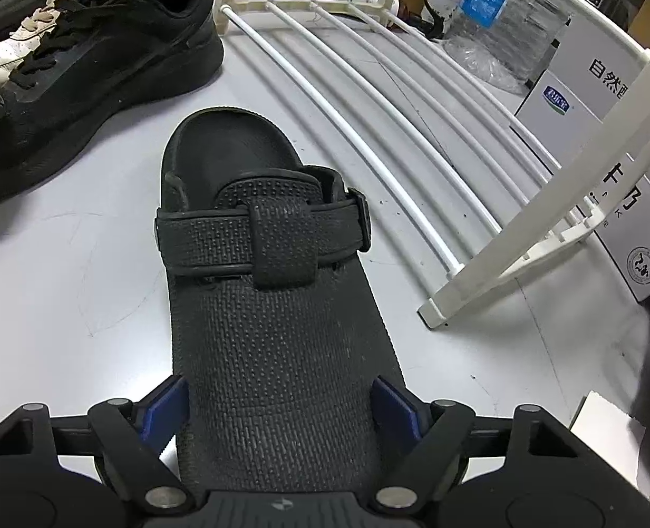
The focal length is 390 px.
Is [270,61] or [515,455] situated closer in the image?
[515,455]

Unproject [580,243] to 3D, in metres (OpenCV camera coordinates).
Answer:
(0.291, -0.028, 0.377)

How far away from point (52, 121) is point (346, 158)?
23.8 cm

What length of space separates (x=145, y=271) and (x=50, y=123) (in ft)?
0.439

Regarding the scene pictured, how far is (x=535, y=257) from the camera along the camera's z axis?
258mm

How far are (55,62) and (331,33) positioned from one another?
38.1 cm

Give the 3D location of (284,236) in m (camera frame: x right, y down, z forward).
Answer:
(-0.014, -0.010, 0.134)

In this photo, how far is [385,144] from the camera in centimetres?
35.9

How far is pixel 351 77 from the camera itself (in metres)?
0.359

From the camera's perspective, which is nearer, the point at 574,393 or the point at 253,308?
the point at 253,308

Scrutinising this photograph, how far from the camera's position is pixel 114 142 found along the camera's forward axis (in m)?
0.276

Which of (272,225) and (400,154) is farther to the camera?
(400,154)

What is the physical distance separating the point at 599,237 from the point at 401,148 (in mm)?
279

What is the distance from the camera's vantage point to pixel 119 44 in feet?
0.744

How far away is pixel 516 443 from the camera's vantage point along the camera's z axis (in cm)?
7.2

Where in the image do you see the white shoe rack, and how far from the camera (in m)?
(394, 155), 0.352 m

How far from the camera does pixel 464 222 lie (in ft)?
1.081

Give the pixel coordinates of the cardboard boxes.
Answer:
[597, 90]

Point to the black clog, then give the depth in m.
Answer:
(272, 303), 0.130 m

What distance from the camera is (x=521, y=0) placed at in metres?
0.433

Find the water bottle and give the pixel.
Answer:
[483,2]
